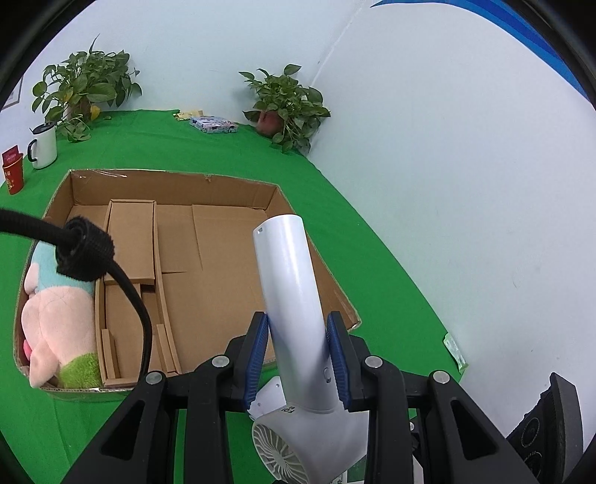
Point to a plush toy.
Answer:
[55, 309]

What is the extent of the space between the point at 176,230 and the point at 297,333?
13.11 inches

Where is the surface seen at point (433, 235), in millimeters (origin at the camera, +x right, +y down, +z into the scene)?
(378, -63, 562)

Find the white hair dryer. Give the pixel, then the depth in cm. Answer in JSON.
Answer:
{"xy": [290, 298], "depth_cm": 11.1}

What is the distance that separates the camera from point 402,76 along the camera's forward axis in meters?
0.54

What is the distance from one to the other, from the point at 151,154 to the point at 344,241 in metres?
0.57

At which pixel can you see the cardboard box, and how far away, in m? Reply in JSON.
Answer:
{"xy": [167, 185], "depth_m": 0.357}

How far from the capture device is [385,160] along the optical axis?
2.165 feet

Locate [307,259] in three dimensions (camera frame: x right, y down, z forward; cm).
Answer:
(0.5, 0.1, 12.3)

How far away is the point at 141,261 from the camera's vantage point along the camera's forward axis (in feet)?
0.77

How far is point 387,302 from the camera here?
1.626ft

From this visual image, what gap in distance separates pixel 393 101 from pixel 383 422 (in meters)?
0.85

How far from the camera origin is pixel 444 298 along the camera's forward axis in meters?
0.54

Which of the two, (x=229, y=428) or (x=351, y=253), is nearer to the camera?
(x=229, y=428)

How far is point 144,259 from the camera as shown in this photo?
0.24 m

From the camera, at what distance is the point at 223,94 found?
80.9 centimetres

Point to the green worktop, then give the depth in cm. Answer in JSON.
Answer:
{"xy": [223, 149], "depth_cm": 66.2}

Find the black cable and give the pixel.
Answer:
(130, 298)

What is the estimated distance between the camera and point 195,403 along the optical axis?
2.10 inches

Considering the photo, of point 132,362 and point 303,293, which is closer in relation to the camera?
point 303,293

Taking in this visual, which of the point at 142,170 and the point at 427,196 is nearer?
the point at 142,170

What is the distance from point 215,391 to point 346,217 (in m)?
0.68
